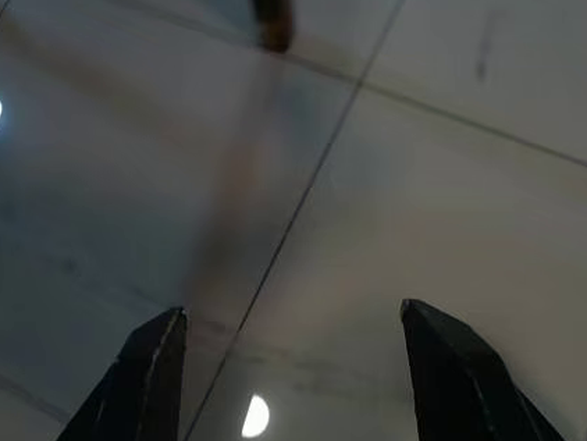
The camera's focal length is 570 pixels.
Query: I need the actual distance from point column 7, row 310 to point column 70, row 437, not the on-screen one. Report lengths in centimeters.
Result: I get 78 centimeters.
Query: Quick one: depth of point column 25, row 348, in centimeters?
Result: 75 centimeters from the camera.
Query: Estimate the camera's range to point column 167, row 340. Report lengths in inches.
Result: Roughly 4 inches.
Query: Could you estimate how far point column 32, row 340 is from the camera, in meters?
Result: 0.75 meters.
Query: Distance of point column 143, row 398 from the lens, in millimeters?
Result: Looks like 80 millimeters.
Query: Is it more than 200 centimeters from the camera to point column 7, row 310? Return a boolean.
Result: false
